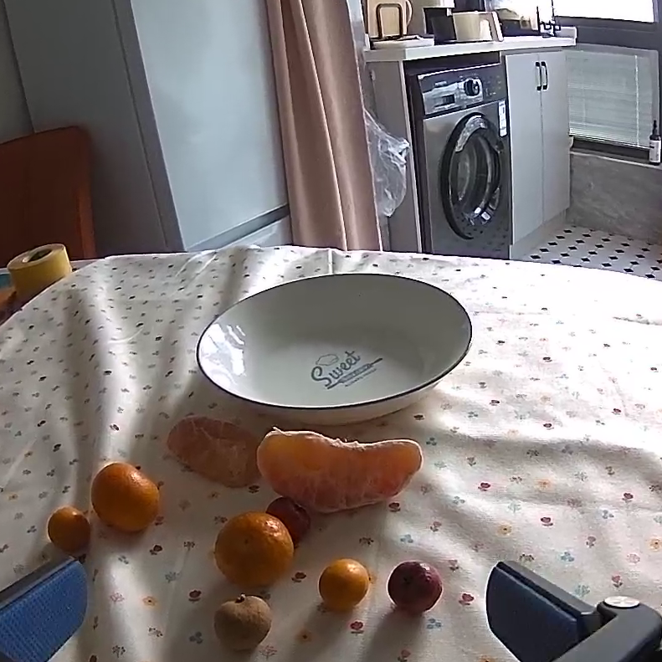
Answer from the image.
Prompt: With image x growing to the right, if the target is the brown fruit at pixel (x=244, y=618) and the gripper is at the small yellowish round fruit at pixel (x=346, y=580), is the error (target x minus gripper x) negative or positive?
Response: negative

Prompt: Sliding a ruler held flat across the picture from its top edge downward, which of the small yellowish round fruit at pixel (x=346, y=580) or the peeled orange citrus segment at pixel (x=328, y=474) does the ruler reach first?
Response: the peeled orange citrus segment

